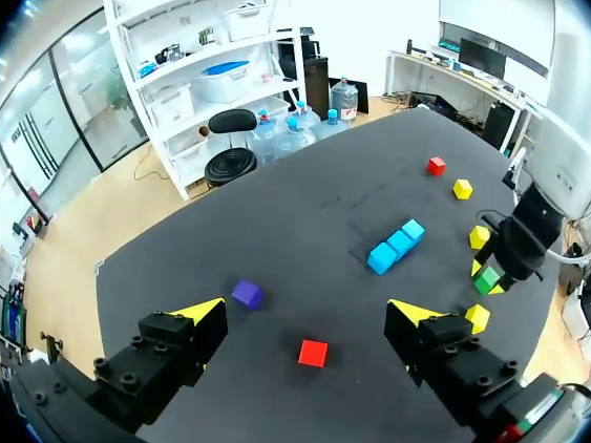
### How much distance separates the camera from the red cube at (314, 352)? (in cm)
22.6cm

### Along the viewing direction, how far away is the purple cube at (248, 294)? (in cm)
28.1cm

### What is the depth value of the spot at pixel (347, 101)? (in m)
1.778m

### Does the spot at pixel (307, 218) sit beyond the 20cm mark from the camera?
yes

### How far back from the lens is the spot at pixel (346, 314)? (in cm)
27.7cm

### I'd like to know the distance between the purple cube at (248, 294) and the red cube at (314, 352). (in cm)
11.5cm

